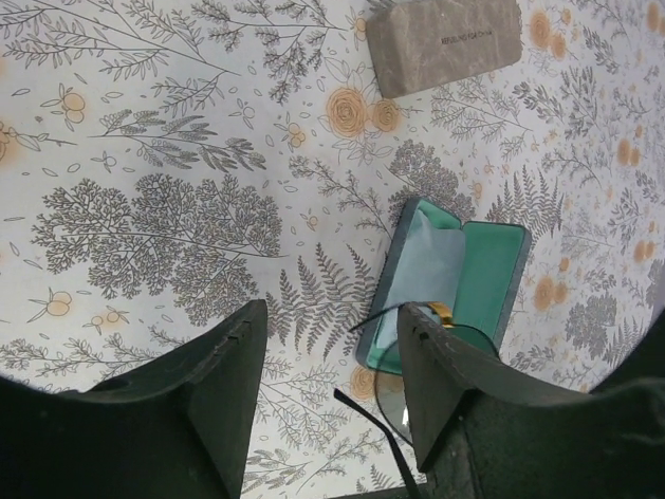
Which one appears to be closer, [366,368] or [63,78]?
[63,78]

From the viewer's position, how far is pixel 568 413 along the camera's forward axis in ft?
0.141

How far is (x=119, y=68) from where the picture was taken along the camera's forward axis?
0.248m

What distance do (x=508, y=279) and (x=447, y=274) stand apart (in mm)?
60

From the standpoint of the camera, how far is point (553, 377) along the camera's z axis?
570 mm

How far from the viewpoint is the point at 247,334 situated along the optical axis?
118 mm

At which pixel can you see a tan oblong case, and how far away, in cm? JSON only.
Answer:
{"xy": [445, 41], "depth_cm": 34.1}

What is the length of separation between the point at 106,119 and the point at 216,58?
82 millimetres

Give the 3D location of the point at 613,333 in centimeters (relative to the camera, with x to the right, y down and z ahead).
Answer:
(45.8, 13.7, 65.9)

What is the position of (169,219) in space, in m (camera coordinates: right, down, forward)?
(-0.108, -0.020, 0.273)

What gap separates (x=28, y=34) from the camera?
0.223 meters

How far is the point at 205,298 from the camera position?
0.292m

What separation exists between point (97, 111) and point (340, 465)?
345mm

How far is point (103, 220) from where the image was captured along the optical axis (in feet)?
0.826

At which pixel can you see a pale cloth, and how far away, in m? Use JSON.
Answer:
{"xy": [435, 276], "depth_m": 0.394}

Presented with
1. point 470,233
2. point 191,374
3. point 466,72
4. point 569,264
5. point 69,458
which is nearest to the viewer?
point 69,458

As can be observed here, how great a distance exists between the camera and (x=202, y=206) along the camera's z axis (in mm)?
283

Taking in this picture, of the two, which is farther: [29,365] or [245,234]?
[245,234]

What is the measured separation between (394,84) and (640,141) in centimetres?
52.0
